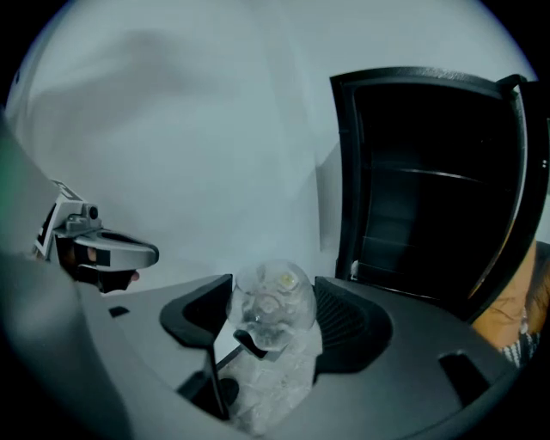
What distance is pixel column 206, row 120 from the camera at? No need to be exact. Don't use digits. three hundred twenty-three millimetres
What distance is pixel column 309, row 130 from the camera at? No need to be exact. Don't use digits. four hundred eighty-two millimetres
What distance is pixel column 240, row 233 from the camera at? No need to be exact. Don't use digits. four hundred eighty-three millimetres
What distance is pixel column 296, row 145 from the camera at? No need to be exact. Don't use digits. five hundred forty-four millimetres
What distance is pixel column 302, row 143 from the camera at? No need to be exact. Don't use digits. five hundred twenty-two millimetres
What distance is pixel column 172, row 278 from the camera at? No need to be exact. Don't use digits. three hundred nine millimetres
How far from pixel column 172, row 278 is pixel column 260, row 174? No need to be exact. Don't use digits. four hundred ninety-one millimetres
